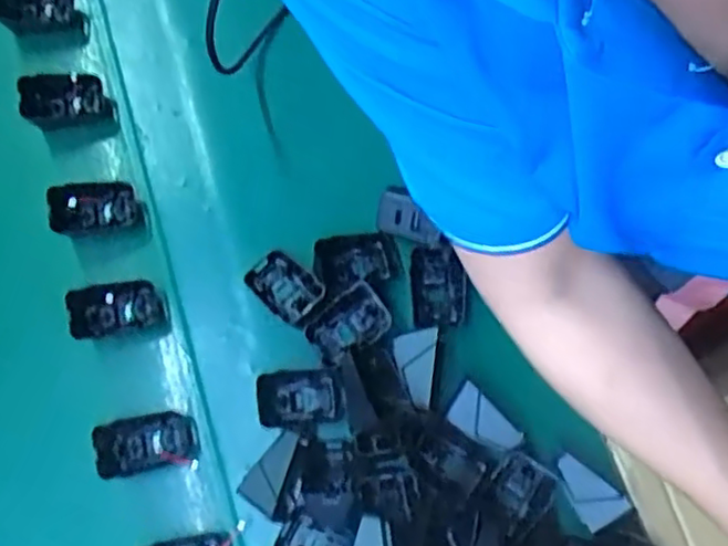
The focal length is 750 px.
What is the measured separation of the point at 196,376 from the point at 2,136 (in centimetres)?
40.3

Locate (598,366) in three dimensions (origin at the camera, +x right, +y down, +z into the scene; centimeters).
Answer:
(11.5, 4.6, 37.0)

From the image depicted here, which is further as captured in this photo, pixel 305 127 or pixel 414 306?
pixel 305 127

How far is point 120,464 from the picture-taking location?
0.591 meters

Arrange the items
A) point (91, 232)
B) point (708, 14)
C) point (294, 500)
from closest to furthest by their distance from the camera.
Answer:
point (708, 14) → point (294, 500) → point (91, 232)

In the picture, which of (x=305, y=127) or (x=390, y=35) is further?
(x=305, y=127)

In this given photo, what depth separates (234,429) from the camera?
23.70 inches

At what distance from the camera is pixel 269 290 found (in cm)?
62.5

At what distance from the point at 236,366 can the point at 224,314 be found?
4.5cm

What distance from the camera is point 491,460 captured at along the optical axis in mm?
590

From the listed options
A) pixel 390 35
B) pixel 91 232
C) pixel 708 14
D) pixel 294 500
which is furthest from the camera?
pixel 91 232

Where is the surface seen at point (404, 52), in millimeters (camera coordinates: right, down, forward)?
(15, -80, 271)

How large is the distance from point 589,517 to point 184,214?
0.409 m

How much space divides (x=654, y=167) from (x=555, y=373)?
0.460 feet

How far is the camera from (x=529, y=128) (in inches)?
10.58

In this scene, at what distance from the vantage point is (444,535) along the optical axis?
1.852 ft

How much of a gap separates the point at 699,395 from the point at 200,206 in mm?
434

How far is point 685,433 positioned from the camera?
0.366 metres

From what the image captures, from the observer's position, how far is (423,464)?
0.588 m

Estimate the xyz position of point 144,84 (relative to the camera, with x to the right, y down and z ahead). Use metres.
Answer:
(-0.203, -0.174, 0.694)

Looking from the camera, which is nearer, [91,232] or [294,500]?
[294,500]

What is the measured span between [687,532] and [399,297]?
29.0 cm

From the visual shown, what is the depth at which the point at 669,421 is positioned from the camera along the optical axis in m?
0.366
